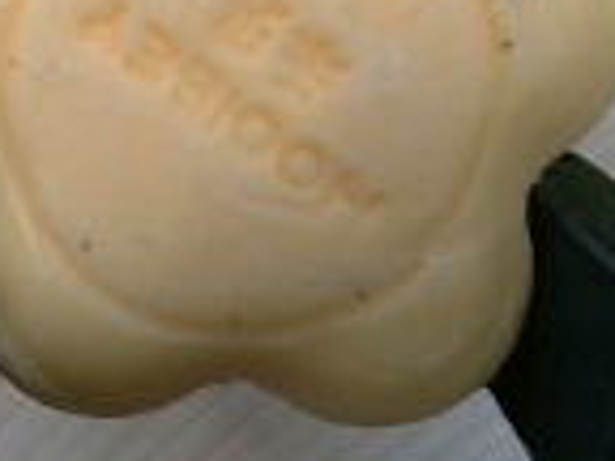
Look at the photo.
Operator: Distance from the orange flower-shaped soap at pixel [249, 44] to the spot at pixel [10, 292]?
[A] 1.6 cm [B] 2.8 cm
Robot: [B] 2.8 cm
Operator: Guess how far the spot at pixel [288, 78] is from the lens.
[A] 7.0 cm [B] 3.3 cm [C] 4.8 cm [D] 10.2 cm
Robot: [A] 7.0 cm
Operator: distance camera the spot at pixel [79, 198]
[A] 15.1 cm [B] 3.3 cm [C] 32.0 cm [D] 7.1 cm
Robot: [D] 7.1 cm
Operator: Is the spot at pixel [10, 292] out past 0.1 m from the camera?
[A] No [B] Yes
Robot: [A] No
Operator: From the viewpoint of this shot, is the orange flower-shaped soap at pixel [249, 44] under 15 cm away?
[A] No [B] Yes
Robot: [B] Yes
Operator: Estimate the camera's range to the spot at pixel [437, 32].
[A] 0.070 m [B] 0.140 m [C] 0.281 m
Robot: [A] 0.070 m
